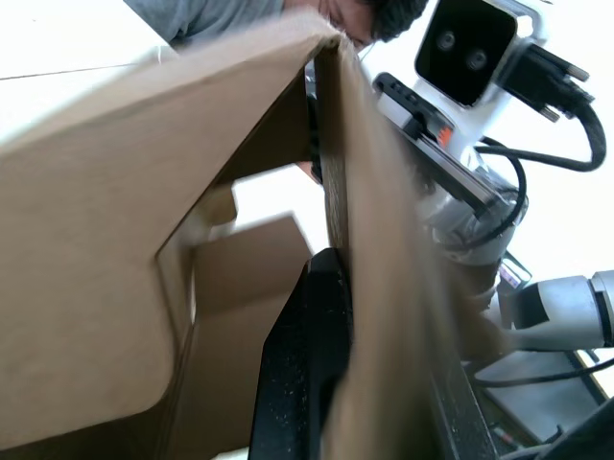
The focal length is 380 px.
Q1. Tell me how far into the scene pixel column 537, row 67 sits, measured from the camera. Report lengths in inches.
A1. 6 in

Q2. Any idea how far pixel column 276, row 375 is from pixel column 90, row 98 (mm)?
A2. 54 mm

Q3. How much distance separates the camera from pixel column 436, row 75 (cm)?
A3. 17 cm

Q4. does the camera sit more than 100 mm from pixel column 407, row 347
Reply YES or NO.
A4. NO

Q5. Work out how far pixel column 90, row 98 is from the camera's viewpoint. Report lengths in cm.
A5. 6 cm

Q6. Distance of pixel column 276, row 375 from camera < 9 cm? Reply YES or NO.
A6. YES

